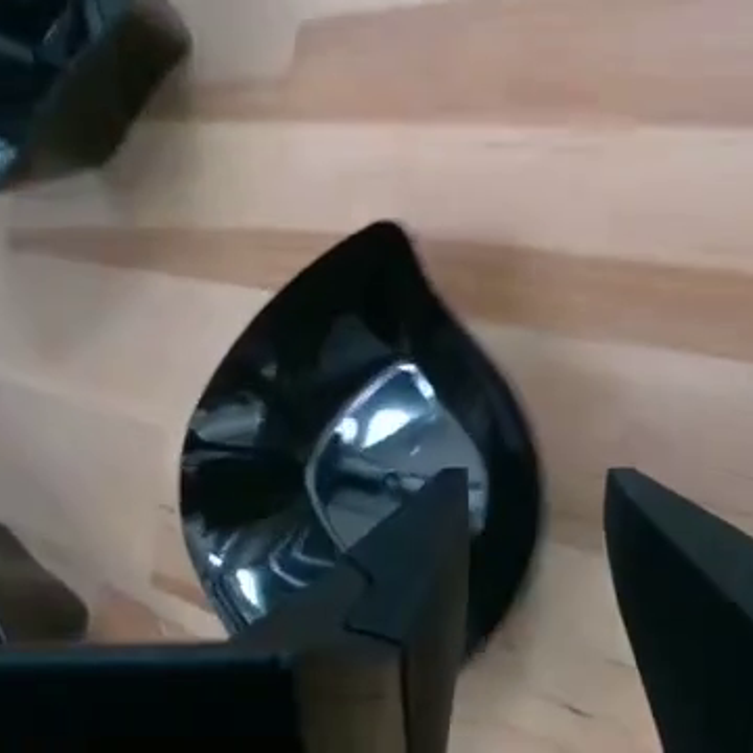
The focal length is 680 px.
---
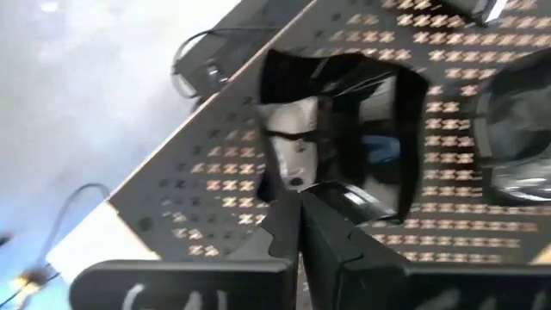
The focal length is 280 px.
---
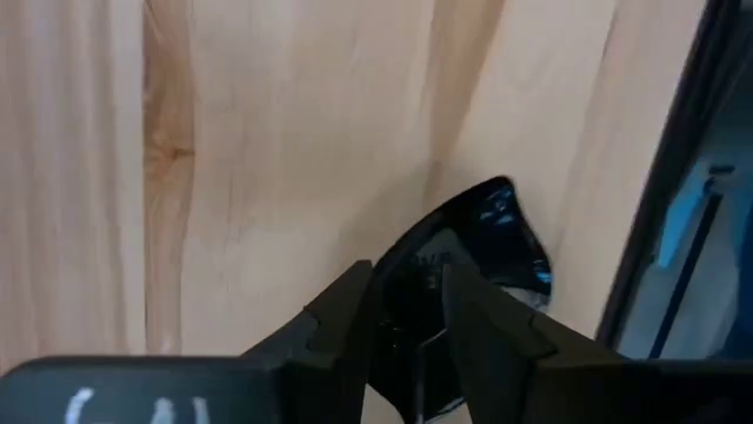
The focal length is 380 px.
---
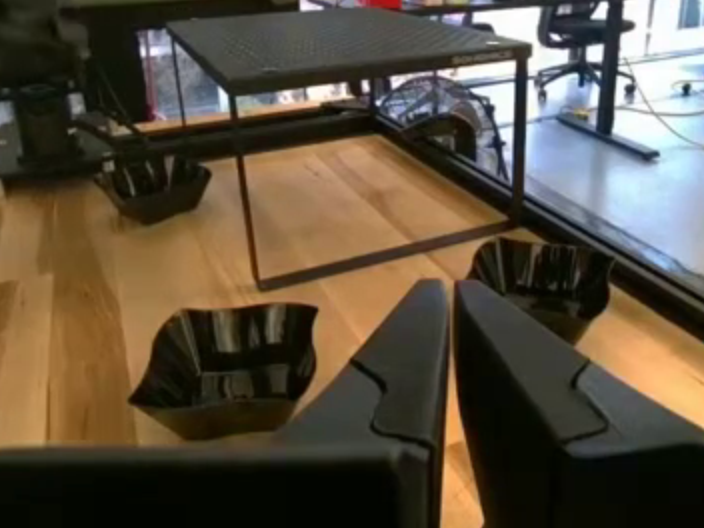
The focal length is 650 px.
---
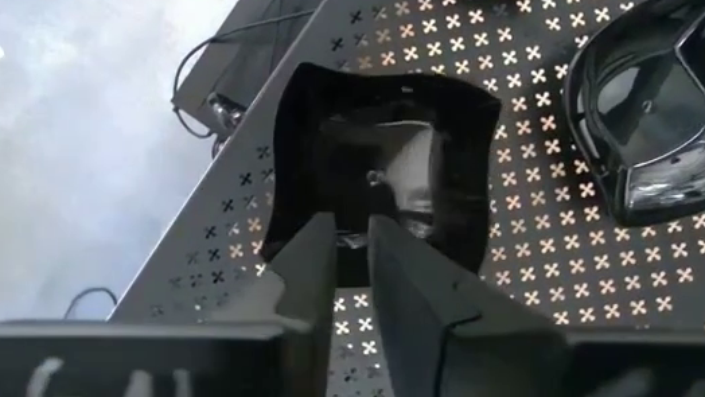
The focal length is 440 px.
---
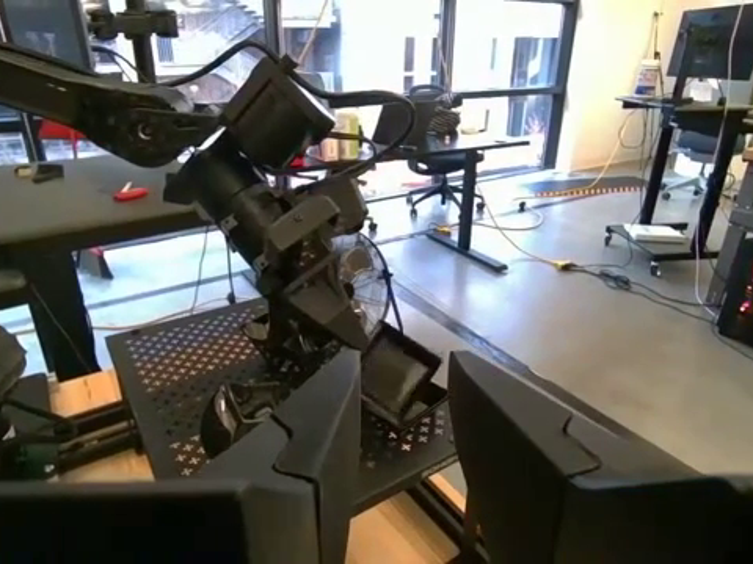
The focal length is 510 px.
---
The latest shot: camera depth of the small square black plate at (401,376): 39.6 cm.
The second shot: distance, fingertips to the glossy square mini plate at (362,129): 8.2 cm.
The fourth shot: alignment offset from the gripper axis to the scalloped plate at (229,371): 10.2 cm left / 16.3 cm down.
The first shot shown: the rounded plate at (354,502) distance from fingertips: 5.3 cm.
